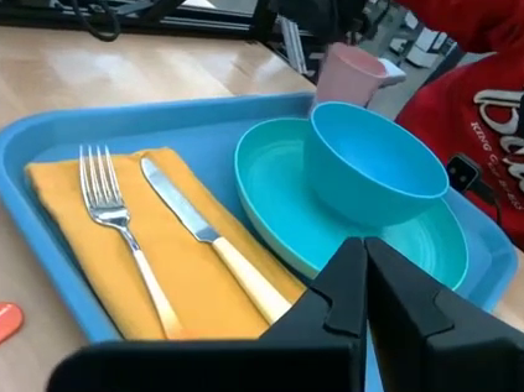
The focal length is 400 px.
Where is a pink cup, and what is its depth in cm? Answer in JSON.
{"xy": [352, 77], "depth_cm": 48.5}
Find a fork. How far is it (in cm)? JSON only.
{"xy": [104, 204], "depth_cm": 28.9}
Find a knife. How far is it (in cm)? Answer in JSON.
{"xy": [273, 304], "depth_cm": 28.4}
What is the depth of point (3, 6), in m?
0.41
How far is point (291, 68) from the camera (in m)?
0.70
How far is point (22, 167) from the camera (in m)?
0.28
